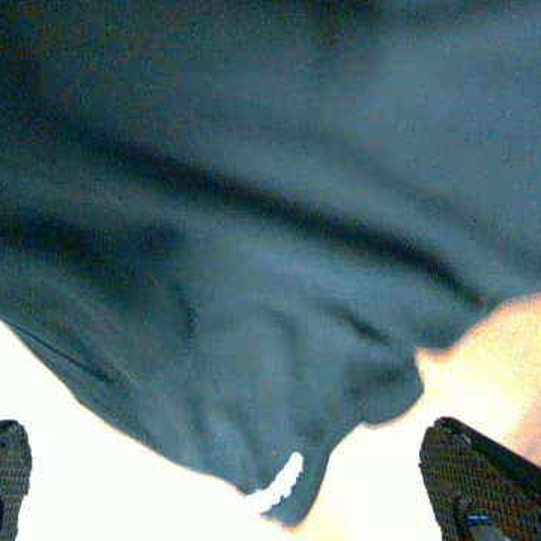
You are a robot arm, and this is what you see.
The approach depth from the fingertips to the dark garment at (x=239, y=188) is about 12 centimetres.
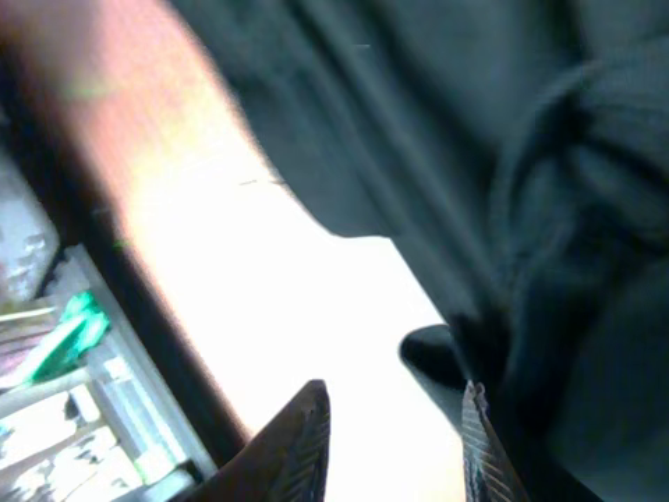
The approach depth from the fingertips to the dark garment at (x=586, y=152) is about 2 centimetres.
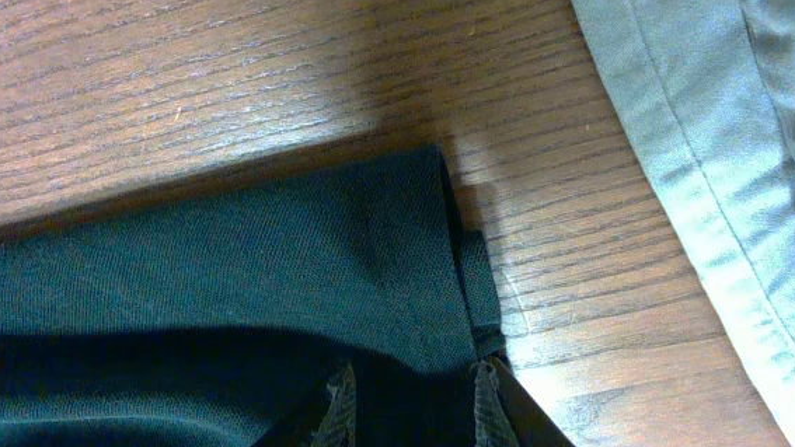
The approach depth from the fingertips to the cloth at (x=718, y=46) is about 5 centimetres.
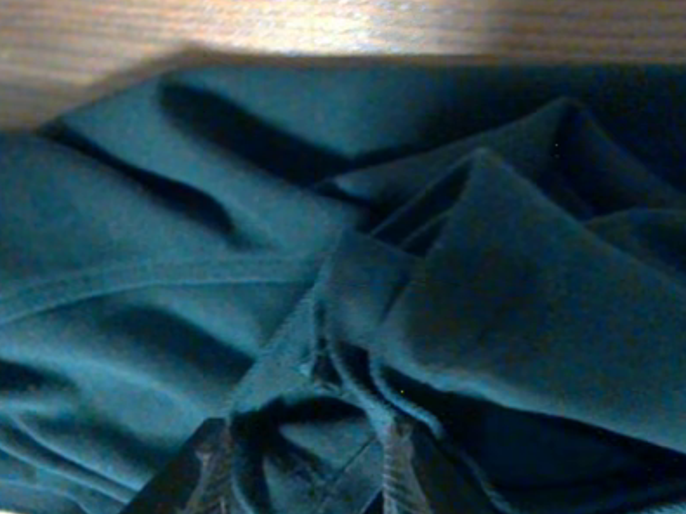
The approach depth from the fingertips to the dark garment at (x=301, y=252) is about 6 centimetres.
